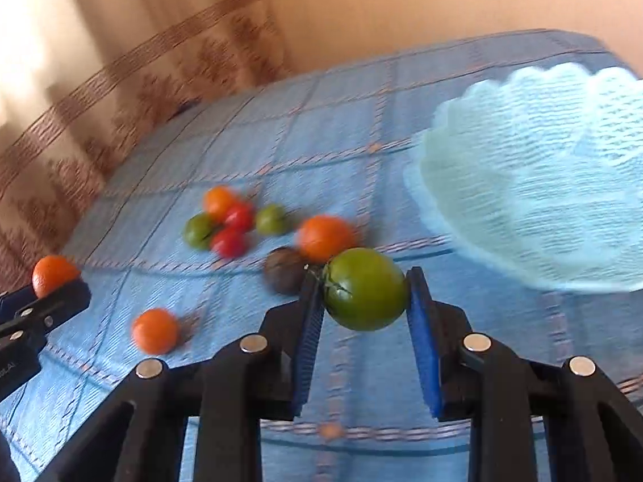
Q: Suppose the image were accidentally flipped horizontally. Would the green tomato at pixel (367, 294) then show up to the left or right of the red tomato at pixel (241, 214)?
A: left
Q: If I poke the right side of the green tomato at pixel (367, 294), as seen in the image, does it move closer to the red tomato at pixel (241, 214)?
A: yes
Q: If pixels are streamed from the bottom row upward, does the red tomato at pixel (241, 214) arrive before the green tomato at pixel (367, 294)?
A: no
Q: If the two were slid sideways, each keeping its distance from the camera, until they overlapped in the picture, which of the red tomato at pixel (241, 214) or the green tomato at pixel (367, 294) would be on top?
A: the green tomato
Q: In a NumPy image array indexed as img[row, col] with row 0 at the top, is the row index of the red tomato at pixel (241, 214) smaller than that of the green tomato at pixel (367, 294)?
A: yes
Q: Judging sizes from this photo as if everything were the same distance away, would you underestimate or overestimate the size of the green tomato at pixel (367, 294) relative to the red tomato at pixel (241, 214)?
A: overestimate
